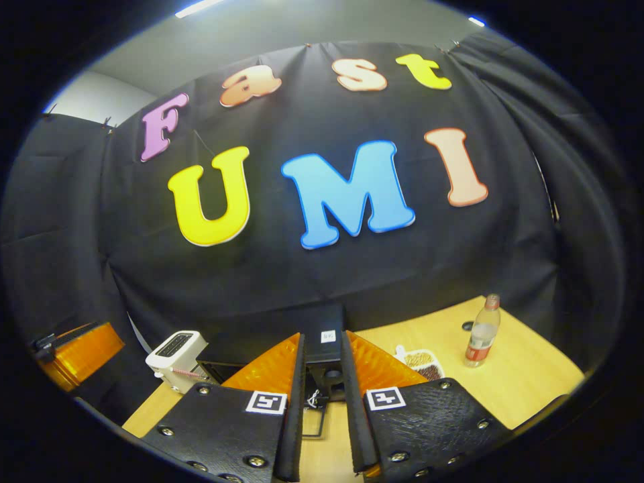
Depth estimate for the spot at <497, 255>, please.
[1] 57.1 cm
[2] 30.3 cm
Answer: [1] 57.1 cm
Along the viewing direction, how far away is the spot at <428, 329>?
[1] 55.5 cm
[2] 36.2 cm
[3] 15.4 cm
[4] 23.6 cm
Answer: [1] 55.5 cm
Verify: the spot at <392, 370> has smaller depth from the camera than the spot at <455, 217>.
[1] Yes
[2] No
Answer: [1] Yes
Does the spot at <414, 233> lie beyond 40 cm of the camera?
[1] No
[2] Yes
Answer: [2] Yes
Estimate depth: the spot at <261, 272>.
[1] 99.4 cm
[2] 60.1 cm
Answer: [2] 60.1 cm
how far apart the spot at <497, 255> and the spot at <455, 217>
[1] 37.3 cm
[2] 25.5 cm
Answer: [2] 25.5 cm
